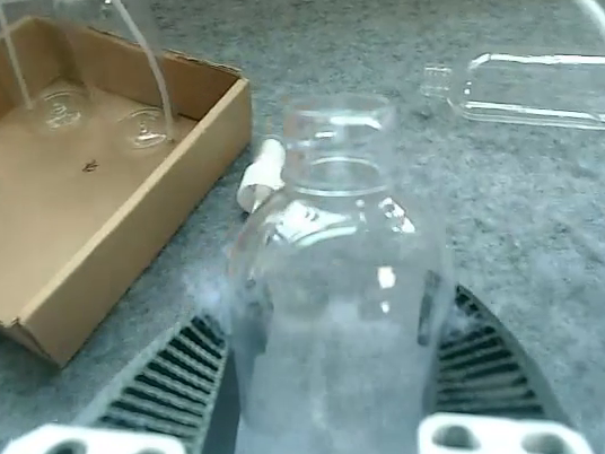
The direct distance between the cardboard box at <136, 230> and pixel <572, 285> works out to 19 cm.
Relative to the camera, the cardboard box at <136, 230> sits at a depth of 21 cm.
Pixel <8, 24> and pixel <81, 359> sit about 16 cm from each other.
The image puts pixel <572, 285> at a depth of 23 cm.
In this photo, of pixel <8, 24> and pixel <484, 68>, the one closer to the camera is pixel <8, 24>.
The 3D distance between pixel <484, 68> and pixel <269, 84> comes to 14 cm.
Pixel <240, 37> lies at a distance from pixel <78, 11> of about 15 cm.
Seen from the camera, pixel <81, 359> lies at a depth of 21 cm.
